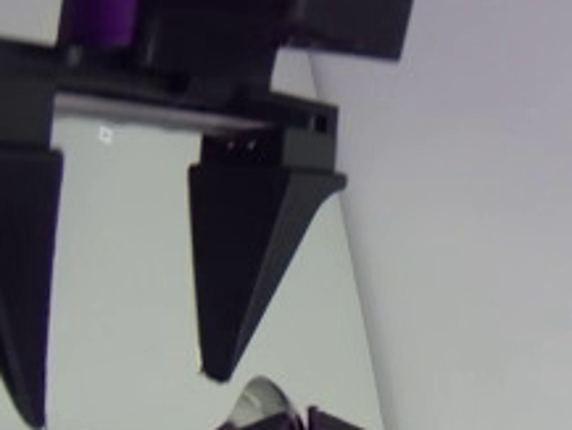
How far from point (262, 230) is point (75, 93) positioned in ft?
0.261

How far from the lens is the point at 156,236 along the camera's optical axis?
55.5 cm

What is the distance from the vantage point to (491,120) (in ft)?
2.347

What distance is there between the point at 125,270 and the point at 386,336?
1.183ft

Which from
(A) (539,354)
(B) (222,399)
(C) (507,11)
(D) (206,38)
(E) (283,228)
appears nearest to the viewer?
(D) (206,38)

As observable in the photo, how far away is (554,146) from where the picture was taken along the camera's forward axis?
639mm

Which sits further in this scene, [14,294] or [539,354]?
[539,354]

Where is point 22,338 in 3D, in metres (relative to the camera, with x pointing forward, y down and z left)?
(0.133, 0.029, 0.064)

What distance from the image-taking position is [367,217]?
0.812 m

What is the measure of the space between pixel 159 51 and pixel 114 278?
1.264 feet

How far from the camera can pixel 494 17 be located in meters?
0.756

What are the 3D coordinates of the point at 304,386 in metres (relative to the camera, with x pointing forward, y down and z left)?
(0.607, 0.178, -0.019)

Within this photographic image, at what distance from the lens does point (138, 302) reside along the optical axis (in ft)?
1.646

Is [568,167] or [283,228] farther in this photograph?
[568,167]

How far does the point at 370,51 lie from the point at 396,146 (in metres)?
0.697

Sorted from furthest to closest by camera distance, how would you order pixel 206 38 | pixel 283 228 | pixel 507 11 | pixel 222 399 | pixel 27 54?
pixel 507 11
pixel 222 399
pixel 283 228
pixel 206 38
pixel 27 54

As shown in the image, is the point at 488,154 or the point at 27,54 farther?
the point at 488,154

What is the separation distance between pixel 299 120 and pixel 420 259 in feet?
1.840

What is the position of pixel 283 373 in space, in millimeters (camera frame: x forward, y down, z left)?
(594, 160, 3)

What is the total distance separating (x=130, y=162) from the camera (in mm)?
576

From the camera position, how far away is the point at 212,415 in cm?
50.0

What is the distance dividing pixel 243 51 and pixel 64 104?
4.9cm

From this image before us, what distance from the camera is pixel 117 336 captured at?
46.9cm
